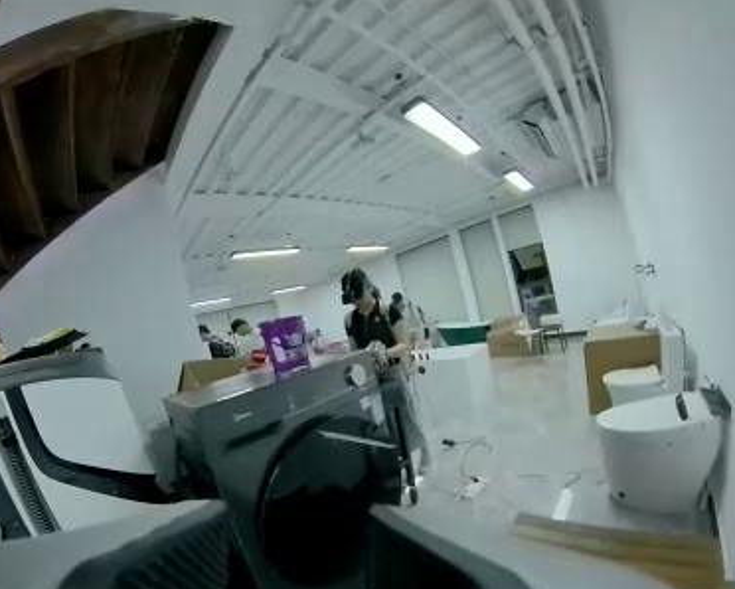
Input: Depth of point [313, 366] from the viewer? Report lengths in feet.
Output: approximately 2.6 feet
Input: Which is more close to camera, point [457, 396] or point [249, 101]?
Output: point [249, 101]
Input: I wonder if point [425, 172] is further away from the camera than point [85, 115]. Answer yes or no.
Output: yes
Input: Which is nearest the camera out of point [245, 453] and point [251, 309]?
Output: point [245, 453]
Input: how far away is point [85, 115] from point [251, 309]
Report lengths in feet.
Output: approximately 14.0 feet
